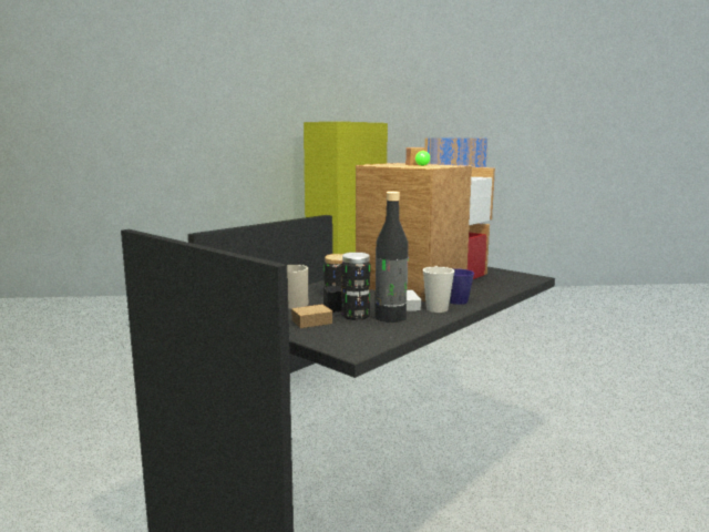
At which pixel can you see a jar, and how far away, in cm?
[356,286], 131.0 cm

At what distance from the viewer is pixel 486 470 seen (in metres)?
2.103

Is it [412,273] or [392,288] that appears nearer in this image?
[392,288]

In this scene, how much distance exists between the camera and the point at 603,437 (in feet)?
7.675

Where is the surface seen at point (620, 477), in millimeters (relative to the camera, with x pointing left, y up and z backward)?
(-980, -776, -2064)

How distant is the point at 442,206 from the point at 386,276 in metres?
0.294

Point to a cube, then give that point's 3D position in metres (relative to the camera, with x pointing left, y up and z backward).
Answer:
[332,298], at (0.053, -0.081, -1.386)

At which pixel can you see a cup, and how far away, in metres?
(438, 288), 1.376 metres

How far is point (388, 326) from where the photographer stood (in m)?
1.292

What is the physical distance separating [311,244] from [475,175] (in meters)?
1.358

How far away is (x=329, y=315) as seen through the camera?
51.22 inches

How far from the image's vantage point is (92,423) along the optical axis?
2435 mm

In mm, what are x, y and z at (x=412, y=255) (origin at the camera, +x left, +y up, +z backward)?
(-154, 28, -1490)

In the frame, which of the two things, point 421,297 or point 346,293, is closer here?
point 346,293

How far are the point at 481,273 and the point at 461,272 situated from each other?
239mm

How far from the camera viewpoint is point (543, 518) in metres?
1.840

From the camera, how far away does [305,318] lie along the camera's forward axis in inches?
50.22

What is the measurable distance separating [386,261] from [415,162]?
1.320 ft

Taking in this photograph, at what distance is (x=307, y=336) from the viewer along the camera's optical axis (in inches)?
48.27

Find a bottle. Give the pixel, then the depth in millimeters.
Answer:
(391, 266), 1288 millimeters

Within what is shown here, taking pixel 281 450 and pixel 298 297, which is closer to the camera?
pixel 281 450
